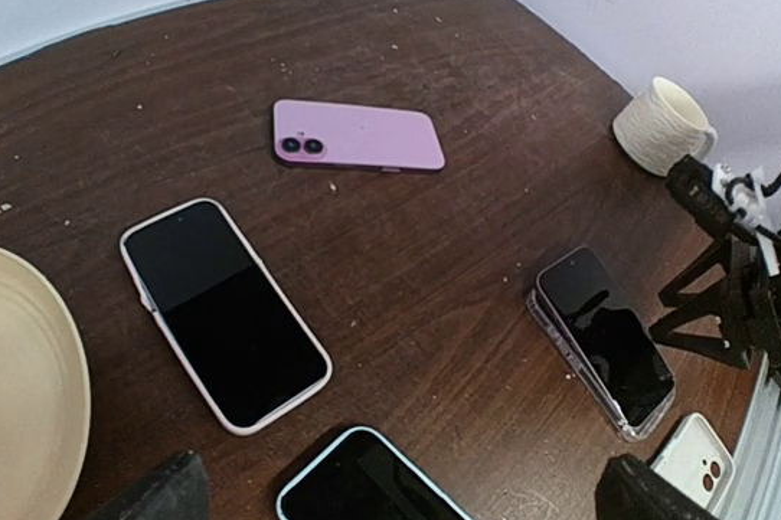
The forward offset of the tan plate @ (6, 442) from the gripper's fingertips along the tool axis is 6.3 centimeters.
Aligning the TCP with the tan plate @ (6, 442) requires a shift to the left.
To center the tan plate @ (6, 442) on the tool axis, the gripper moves 22.0 centimeters left and 9.6 centimeters down.
